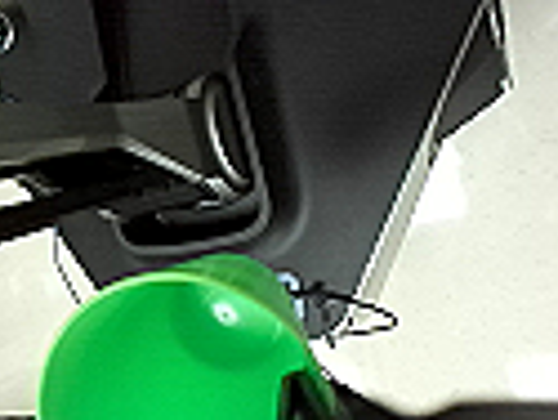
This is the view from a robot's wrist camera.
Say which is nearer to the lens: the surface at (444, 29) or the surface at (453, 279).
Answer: The surface at (444, 29).
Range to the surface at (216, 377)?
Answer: 7 inches.
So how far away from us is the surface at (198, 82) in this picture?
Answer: 15 inches.
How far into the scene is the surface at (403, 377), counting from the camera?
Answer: 30 inches.
